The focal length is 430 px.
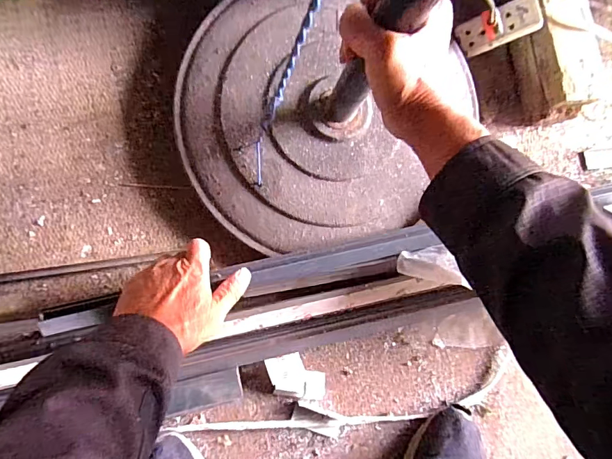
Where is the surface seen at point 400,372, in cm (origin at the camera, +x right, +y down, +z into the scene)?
(13.0, 19.6, 58.8)

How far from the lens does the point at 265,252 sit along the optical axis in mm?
549

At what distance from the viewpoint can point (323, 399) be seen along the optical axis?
56.4 centimetres

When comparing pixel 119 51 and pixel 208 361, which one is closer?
pixel 208 361

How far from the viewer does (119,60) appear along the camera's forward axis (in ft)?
1.877

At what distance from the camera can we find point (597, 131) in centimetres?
66.4

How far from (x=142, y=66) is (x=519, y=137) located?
1.781 ft

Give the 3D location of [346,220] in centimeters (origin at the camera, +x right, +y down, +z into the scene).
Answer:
(5.2, -1.1, 54.9)

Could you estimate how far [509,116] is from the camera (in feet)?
2.146

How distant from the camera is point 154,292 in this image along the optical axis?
0.419m

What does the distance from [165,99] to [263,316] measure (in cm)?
31.5

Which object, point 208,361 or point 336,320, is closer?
point 208,361

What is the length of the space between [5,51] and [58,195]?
7.80 inches

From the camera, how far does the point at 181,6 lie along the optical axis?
22.25 inches

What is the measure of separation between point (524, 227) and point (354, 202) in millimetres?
289

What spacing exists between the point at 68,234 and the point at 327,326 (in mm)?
350

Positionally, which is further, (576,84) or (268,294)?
(576,84)

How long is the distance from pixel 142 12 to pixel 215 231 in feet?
1.008

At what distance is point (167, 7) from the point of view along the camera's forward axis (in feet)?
1.855

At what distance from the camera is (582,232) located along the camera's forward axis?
10.01 inches

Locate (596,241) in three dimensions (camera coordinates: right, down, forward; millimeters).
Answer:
(169, 7, 250)
